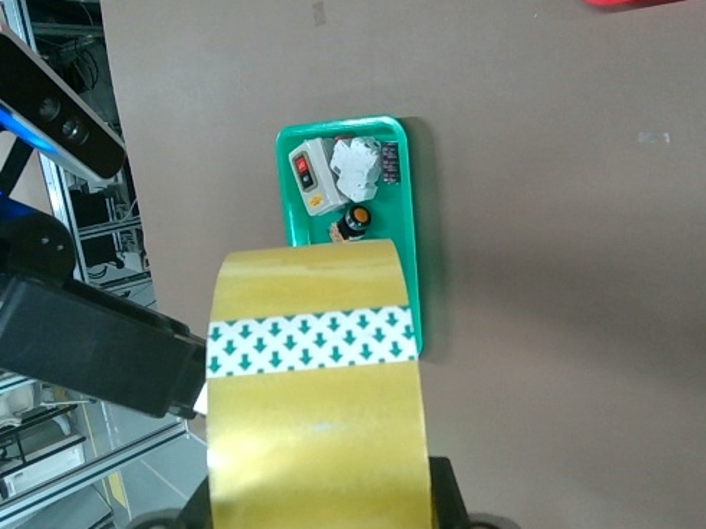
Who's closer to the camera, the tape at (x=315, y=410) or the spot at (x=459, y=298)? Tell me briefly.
Looks like the tape at (x=315, y=410).
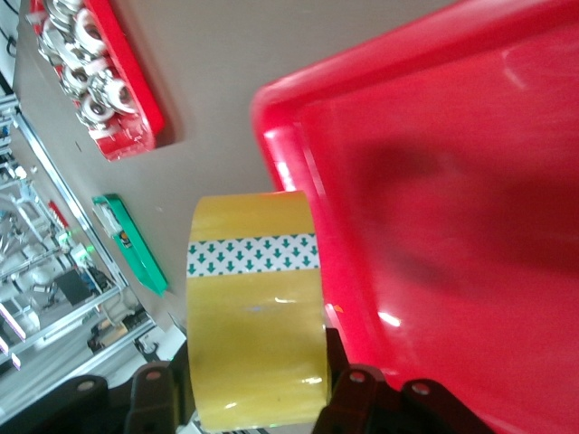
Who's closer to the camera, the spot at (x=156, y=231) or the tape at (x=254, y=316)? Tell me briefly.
Looks like the tape at (x=254, y=316).
